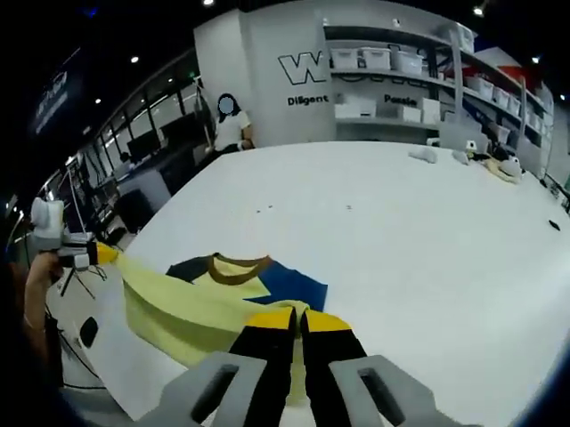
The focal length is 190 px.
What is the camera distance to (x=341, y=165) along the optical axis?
64.5cm

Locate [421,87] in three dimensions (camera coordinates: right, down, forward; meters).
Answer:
(1.703, -1.832, 1.605)

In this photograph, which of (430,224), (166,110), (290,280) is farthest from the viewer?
(166,110)

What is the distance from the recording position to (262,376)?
49mm

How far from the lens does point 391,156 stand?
0.673 meters

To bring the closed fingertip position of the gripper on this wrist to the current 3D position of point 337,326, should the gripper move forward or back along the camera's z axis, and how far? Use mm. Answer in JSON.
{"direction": "back", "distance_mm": 43}

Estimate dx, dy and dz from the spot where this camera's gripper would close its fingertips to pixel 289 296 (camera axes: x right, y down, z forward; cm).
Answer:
(-2.2, 6.0, 15.1)

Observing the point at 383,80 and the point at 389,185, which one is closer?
the point at 389,185

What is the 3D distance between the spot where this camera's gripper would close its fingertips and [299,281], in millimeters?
176

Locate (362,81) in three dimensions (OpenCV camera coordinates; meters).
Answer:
(0.855, -1.803, 1.780)

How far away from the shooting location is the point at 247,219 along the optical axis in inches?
18.40

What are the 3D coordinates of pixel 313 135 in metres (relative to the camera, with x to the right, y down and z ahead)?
(0.251, -1.195, 2.373)

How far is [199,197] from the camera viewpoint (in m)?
0.626

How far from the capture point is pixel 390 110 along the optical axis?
1941 mm

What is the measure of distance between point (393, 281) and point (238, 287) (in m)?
0.264

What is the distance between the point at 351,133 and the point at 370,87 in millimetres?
728

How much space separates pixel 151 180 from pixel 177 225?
5.911ft

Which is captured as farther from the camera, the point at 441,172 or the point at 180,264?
the point at 441,172

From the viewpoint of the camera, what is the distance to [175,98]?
2.456 m

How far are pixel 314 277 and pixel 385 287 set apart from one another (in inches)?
4.70

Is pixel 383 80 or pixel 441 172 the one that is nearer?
pixel 441 172

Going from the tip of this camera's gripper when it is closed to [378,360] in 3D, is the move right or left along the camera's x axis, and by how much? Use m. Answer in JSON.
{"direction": "right", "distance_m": 0.021}

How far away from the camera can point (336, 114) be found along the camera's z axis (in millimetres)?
1642

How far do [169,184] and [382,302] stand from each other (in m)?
2.263

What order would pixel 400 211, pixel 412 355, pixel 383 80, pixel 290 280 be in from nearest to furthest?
pixel 412 355
pixel 290 280
pixel 400 211
pixel 383 80

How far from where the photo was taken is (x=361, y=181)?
1.760 feet

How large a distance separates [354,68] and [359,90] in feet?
2.209
